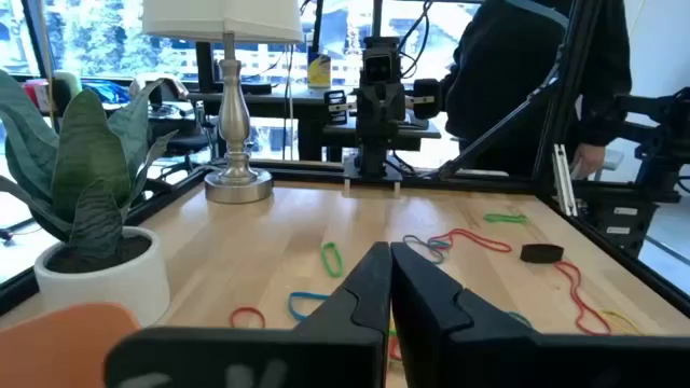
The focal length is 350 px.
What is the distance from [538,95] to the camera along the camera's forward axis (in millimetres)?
689

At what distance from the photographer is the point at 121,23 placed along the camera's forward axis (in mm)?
3102

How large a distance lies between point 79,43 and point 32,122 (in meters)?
3.844

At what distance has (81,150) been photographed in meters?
0.245

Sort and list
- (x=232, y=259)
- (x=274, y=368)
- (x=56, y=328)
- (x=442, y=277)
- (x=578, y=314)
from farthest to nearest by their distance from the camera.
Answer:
1. (x=232, y=259)
2. (x=578, y=314)
3. (x=56, y=328)
4. (x=442, y=277)
5. (x=274, y=368)

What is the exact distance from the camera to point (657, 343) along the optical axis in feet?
0.111

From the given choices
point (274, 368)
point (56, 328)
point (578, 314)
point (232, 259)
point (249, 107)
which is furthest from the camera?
point (249, 107)

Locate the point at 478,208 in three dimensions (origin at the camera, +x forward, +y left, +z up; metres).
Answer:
(0.662, -0.247, -0.020)

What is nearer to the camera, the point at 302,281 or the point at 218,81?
the point at 302,281

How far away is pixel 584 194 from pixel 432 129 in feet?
1.532

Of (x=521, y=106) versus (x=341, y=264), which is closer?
(x=341, y=264)

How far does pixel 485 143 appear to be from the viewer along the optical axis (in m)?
0.733

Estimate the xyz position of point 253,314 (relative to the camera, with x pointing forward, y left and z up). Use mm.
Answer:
(356, 96, -119)

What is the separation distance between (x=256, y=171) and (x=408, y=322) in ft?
2.153

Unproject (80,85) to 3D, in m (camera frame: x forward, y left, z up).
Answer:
(1.729, 1.342, 0.562)

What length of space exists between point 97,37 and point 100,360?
153.23 inches

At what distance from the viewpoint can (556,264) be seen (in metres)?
0.477

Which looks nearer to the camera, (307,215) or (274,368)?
(274,368)

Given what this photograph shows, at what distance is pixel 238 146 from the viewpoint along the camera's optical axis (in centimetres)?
64.6

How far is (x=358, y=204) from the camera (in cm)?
65.4

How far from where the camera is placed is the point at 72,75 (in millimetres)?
1680

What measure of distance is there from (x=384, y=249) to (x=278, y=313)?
11.52 inches

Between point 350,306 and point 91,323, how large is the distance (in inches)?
10.24
